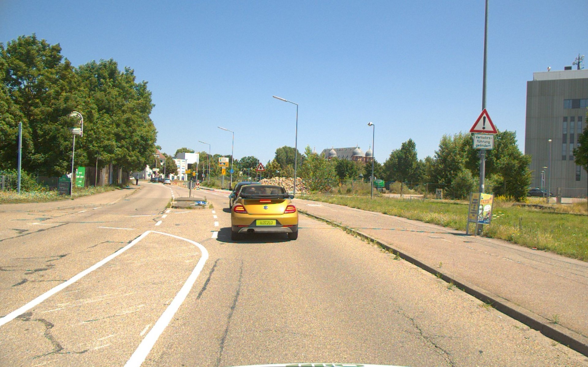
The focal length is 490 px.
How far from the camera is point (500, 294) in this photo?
21.8ft

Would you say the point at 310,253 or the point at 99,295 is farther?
the point at 310,253

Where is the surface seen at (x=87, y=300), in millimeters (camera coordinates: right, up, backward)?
(-2713, -1470, -6354)

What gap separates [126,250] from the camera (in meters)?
11.1

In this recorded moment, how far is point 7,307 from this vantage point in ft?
19.4

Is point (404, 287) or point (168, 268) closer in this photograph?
point (404, 287)

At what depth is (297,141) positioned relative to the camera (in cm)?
4615

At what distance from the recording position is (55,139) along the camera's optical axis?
30.0 meters

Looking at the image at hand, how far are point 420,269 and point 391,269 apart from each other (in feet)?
1.73

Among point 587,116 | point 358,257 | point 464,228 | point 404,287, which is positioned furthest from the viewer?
point 587,116

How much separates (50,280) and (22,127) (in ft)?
77.3

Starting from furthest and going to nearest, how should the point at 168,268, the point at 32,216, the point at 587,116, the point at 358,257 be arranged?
the point at 587,116
the point at 32,216
the point at 358,257
the point at 168,268

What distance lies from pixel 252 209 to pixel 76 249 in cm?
410

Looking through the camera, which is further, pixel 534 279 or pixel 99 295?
pixel 534 279

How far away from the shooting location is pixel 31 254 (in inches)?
404

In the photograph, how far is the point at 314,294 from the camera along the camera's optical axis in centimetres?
693

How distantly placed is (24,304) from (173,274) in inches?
98.4

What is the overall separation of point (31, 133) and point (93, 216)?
1325 centimetres

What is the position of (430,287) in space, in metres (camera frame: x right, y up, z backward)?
(1.98, -1.54, -7.43)

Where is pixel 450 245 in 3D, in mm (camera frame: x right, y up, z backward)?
(3751, -1533, -12221)

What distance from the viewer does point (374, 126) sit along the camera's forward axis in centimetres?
4885

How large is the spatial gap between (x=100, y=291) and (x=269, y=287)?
239cm

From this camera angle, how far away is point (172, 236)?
13.8m
